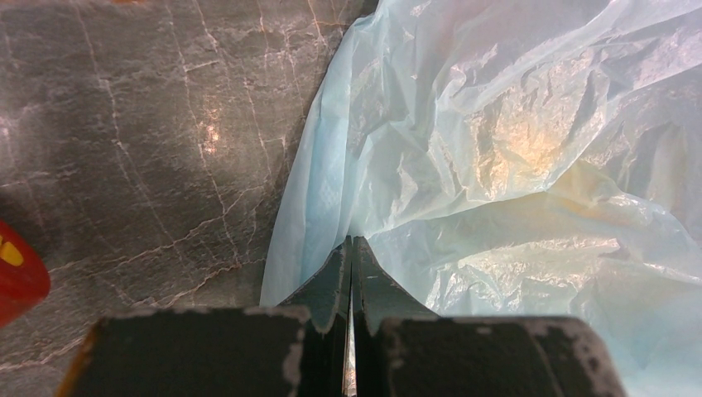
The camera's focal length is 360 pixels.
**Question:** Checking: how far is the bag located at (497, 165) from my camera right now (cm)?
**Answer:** 16.7 cm

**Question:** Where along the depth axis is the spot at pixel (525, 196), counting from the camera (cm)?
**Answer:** 17.8 cm

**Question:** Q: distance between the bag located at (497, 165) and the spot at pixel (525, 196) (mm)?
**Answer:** 26 mm

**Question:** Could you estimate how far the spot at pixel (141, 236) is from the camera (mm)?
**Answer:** 100 mm

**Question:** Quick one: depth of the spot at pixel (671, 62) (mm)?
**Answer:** 198 mm

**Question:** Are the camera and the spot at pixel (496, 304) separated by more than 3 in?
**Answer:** yes

